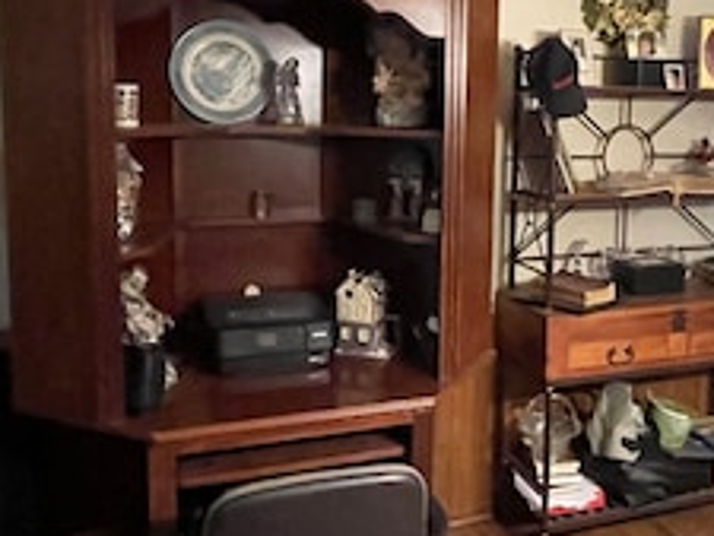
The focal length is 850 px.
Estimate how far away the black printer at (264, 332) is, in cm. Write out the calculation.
Edges: (198, 336), (334, 327)
Physical size ~ 36.7 cm
Size in pixels = sqrt((334 - 198)**2 + (336 - 327)**2) = 136 px
Distance from the camera = focal length * physical size / size in pixels = 850 * 36.7 / 136 = 229.4 cm
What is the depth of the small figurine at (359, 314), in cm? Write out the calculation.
Edges: (358, 269), (363, 358)
Physical size ~ 25.7 cm
Size in pixels = sqrt((363 - 358)**2 + (358 - 269)**2) = 89 px
Distance from the camera = focal length * physical size / size in pixels = 850 * 25.7 / 89 = 245.4 cm
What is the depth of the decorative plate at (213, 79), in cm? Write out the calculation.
Edges: (220, 18), (220, 126)
Physical size ~ 28.9 cm
Size in pixels = 126 - 18 = 108 px
Distance from the camera = focal length * physical size / size in pixels = 850 * 28.9 / 108 = 227.5 cm
